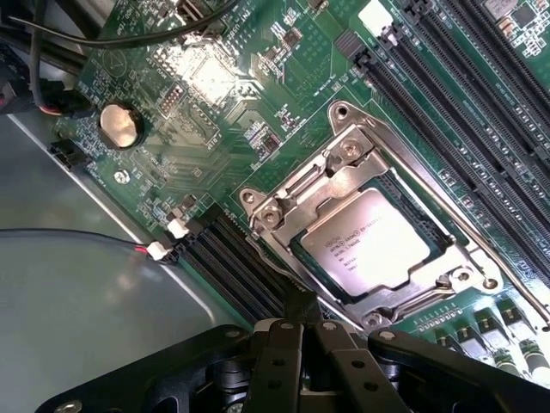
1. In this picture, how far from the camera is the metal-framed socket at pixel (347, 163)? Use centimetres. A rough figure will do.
~14 centimetres
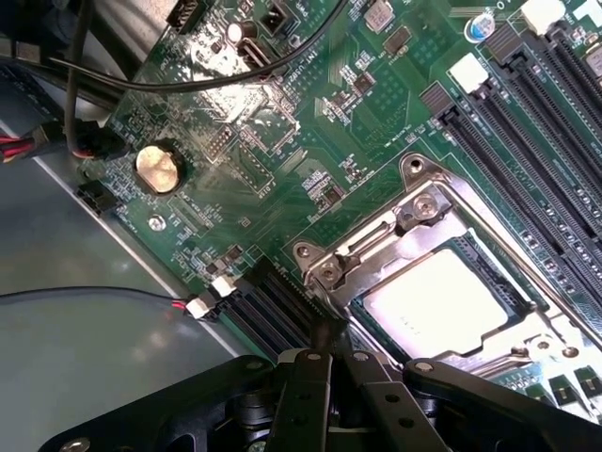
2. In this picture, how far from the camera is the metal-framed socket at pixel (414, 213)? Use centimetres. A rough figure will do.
~13 centimetres
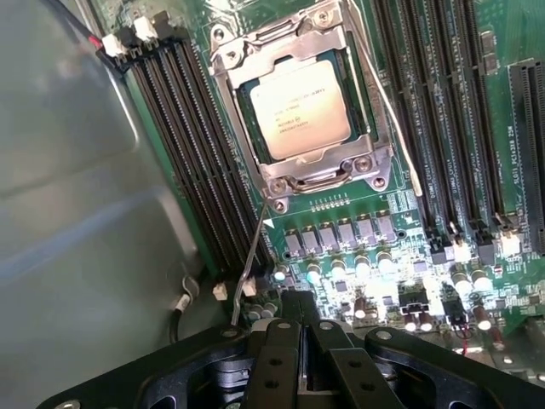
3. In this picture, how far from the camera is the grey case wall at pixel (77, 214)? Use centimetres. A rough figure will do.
~15 centimetres
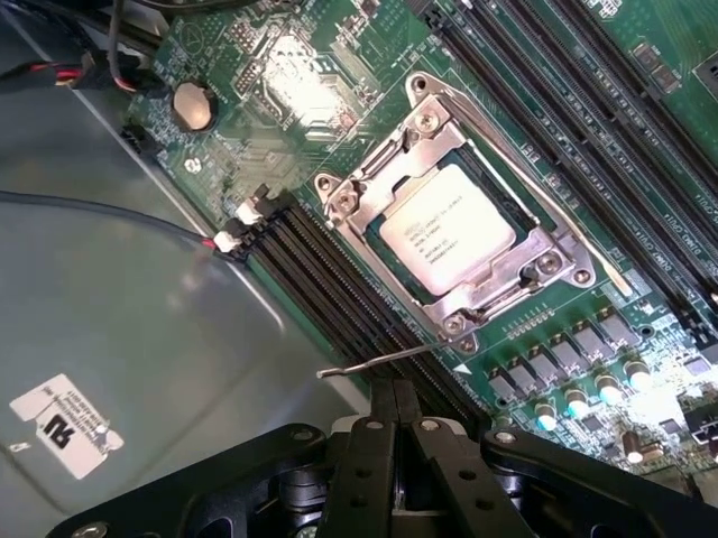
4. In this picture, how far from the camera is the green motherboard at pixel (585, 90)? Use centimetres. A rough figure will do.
~14 centimetres
